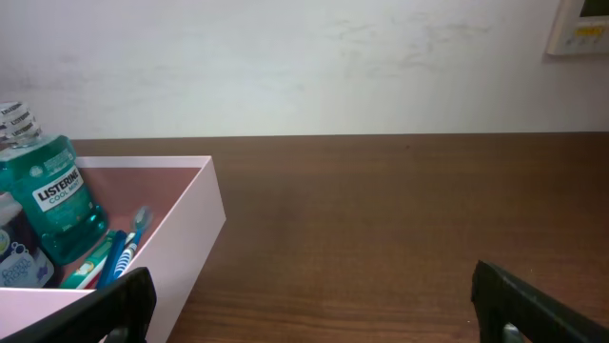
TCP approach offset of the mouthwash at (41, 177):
7.9in
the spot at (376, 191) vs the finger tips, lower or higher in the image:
higher
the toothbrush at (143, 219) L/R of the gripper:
left
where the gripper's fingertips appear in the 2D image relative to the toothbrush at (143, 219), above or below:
below
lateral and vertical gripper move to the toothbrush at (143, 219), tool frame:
8.1in left / 5.9in down
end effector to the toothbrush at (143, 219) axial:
10.2in
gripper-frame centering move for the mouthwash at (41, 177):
10.3in left / 2.5in down
